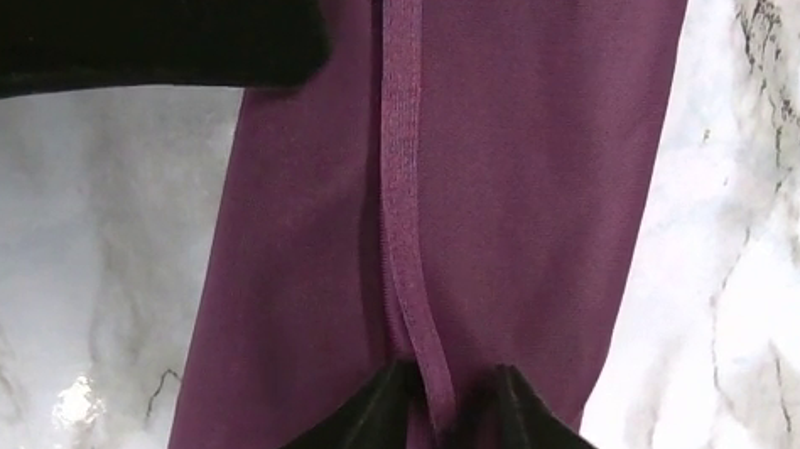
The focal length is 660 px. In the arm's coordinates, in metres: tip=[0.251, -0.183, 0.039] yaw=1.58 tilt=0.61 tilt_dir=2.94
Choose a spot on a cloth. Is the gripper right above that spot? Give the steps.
Cloth: at (434, 205)
Where the gripper would land: (443, 368)
Offset right in the image ≈ -0.001 m
Offset up in the image ≈ 0.037 m
Image right, in the arm's axes = (cos(yaw), sin(yaw)) = (cos(1.58), sin(1.58)) = (-0.009, 1.000)
Image up, in the arm's axes = (-sin(yaw), cos(yaw)) = (-1.000, -0.009)
Move = offset right × image right + offset up × image up = -0.001 × (-0.009, 1.000) + 0.037 × (-1.000, -0.009) = (-0.037, -0.001) m
New position = tip + move = (0.251, -0.183) + (-0.037, -0.001) = (0.214, -0.184) m
Length of the move = √((-0.037)² + (-0.001)²) = 0.037 m
Lined up (within 0.02 m)? 0.037 ≥ 0.02, so no
